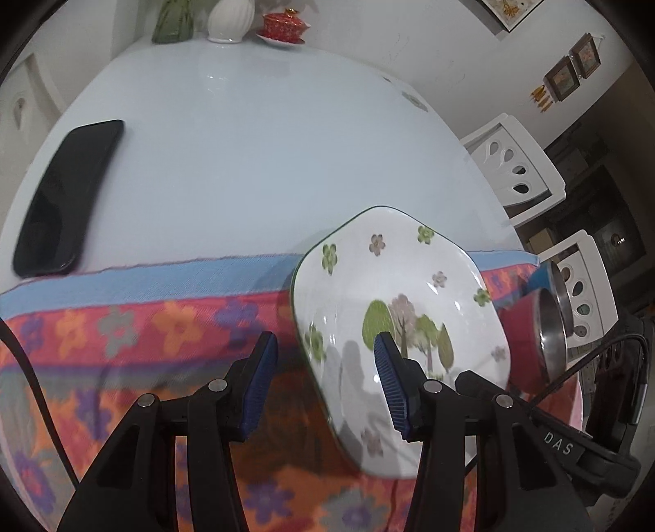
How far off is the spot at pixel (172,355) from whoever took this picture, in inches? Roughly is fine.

4 in

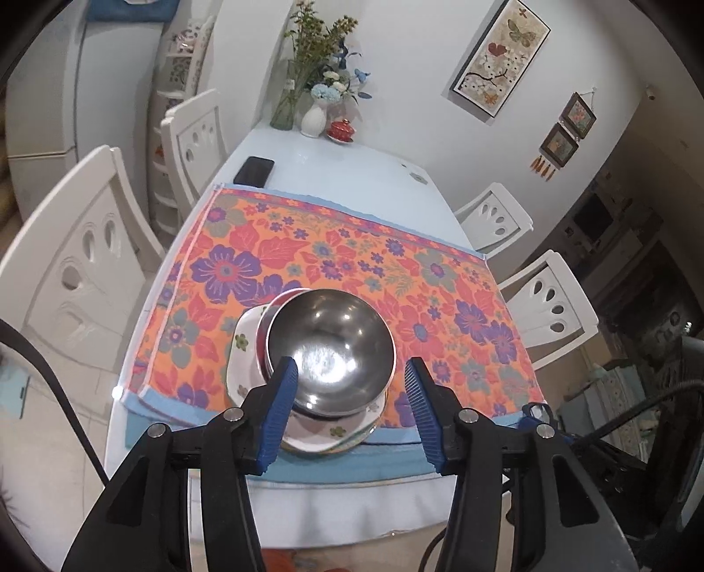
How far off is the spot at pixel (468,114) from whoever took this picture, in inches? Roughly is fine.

37 in

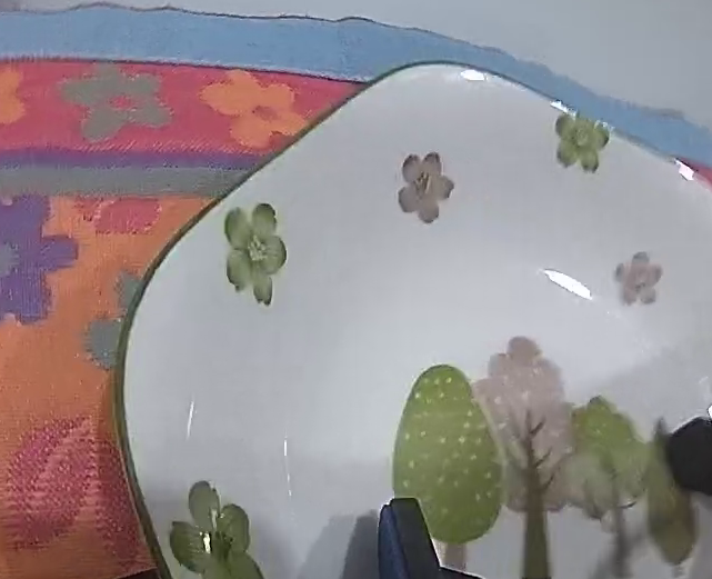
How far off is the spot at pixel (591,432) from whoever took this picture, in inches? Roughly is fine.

6 in

